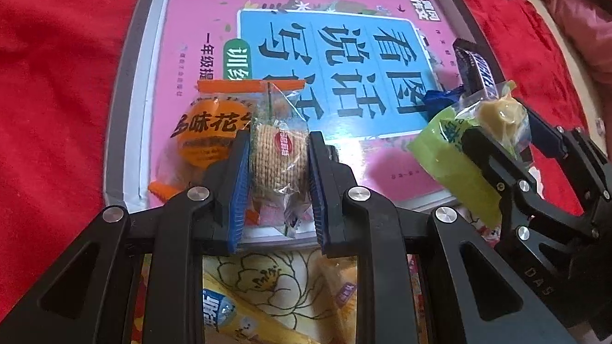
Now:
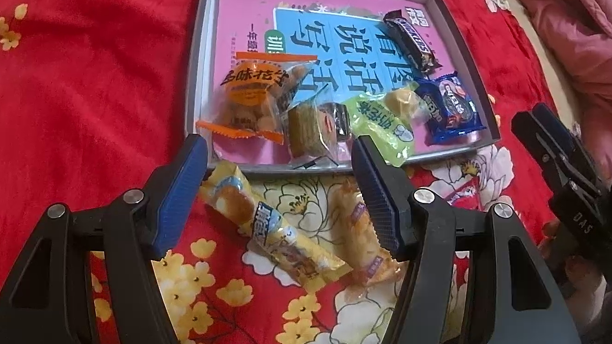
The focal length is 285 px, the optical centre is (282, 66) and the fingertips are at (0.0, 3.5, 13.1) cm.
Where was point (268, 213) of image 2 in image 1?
[216, 304]
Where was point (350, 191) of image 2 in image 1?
[336, 265]
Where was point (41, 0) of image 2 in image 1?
out of view
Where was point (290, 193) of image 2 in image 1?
[253, 267]
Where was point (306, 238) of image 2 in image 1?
[276, 322]
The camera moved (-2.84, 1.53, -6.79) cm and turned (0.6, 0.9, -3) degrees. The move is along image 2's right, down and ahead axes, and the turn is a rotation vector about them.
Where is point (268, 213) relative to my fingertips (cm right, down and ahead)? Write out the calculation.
In image 1: (216, 304)
Lens distortion: too large to triangulate
Depth: about 15.7 cm
Right of the camera: about -0.8 cm
Down from the camera: about 9.0 cm
From the fingertips = (right, down, depth) - fingertips = (-0.8, 9.0, 15.7) - (0.0, 3.5, 13.1) = (-0.8, 5.5, 2.6) cm
Is that point where the fingertips would close? no
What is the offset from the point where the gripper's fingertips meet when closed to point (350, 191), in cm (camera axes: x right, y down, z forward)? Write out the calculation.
In image 1: (336, 265)
Lens distortion: too large to triangulate
Depth: about 18.6 cm
Right of the camera: about 4.9 cm
Down from the camera: about 9.0 cm
From the fingertips = (right, down, depth) - fingertips = (4.9, 9.0, 18.6) - (0.0, 3.5, 13.1) = (4.9, 5.5, 5.5) cm
Is that point where the fingertips would close? no
